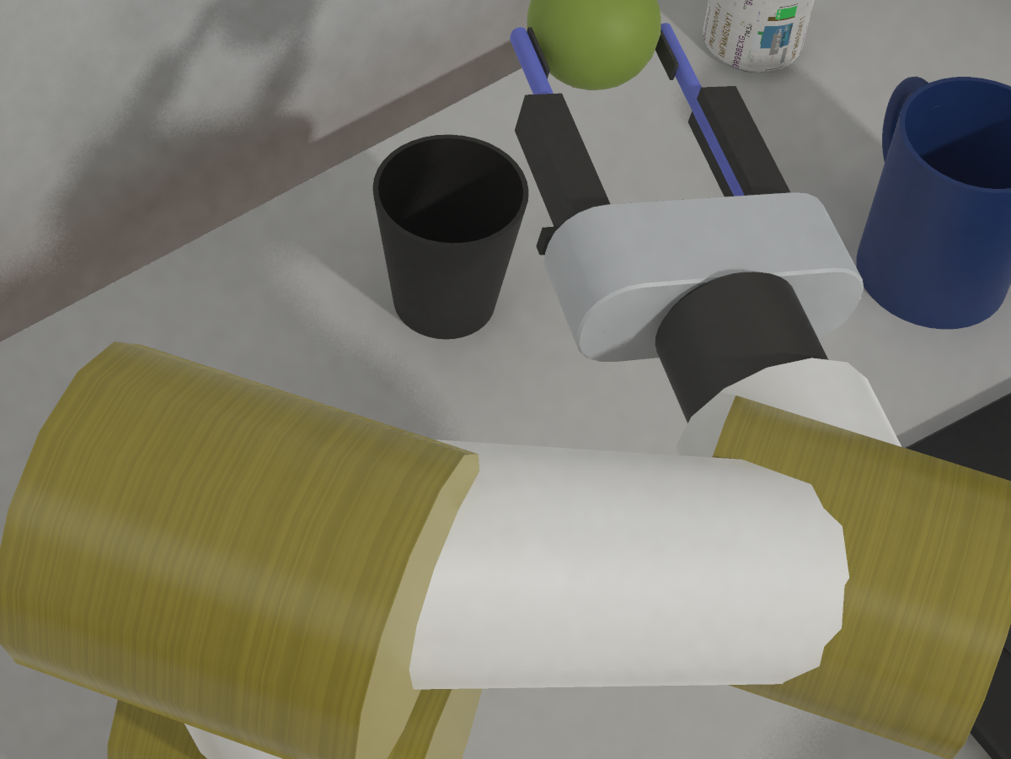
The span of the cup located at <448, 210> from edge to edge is 76mm.
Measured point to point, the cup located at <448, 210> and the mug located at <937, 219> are 272mm apart.
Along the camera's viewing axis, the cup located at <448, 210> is 1072mm out.
